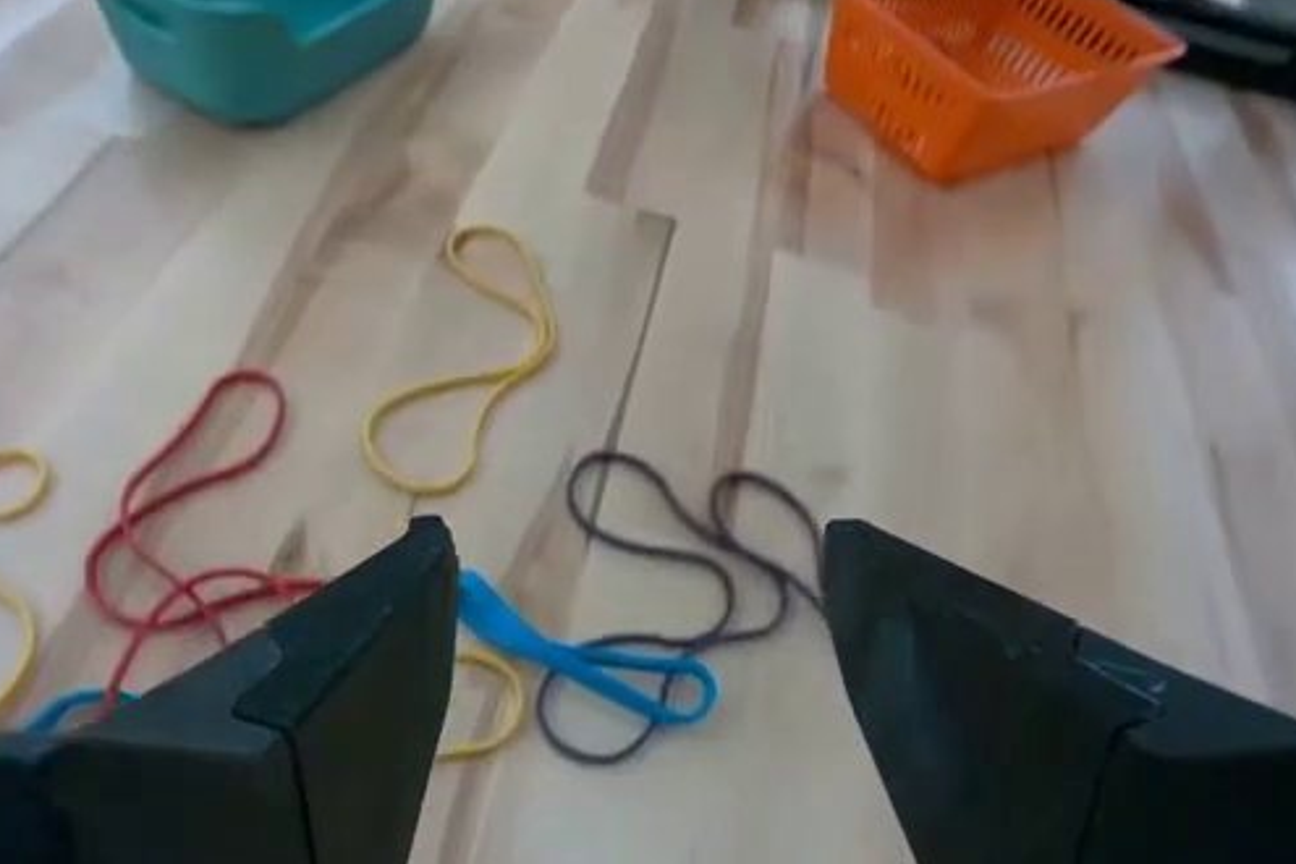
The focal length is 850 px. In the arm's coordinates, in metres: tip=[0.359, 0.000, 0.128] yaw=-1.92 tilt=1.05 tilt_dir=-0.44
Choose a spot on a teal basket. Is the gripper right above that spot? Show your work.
Teal basket: at (260, 14)
Where the gripper would land: (520, 824)
Error right in the picture ≈ -0.116 m
Error up in the picture ≈ 0.261 m
Picture right, in the arm's axes = (cos(yaw), sin(yaw)) = (cos(-1.92), sin(-1.92)) = (-0.342, -0.940)
Picture up, in the arm's axes = (-sin(yaw), cos(yaw)) = (0.940, -0.342)
Move = error right * picture right + error up * picture up = -0.116 * (-0.342, -0.940) + 0.261 * (0.940, -0.342) = (0.285, 0.020) m
New position = tip + move = (0.359, 0.000) + (0.285, 0.020) = (0.644, 0.020) m
Length of the move = sqrt(0.285^2 + 0.020^2) = 0.286 m
Lined up (within 0.02 m)? 0.286 >= 0.02, so no
